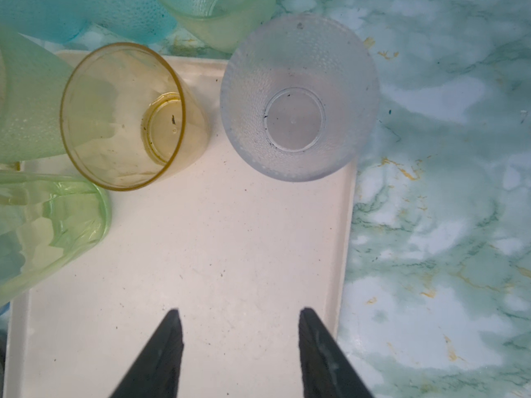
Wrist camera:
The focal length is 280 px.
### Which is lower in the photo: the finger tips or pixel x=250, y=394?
In the photo, pixel x=250, y=394 appears lower than the finger tips.

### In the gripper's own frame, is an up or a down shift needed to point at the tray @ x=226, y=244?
It's down.

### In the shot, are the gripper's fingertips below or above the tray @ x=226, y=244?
The gripper's fingertips appear below the tray @ x=226, y=244 in the shot.

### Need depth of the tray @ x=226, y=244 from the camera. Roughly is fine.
I'd say 22 cm.

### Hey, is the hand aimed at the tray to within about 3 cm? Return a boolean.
false

